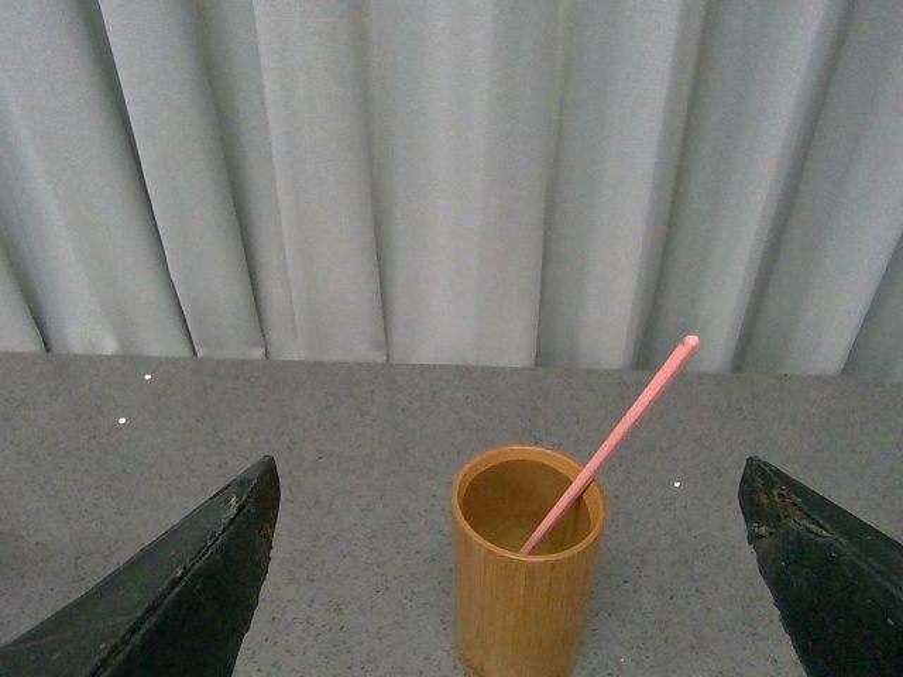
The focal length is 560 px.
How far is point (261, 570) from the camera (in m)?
0.092
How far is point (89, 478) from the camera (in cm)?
48.9
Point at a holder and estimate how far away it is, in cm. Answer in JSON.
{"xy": [525, 571], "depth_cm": 27.3}
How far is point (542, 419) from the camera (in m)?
0.559
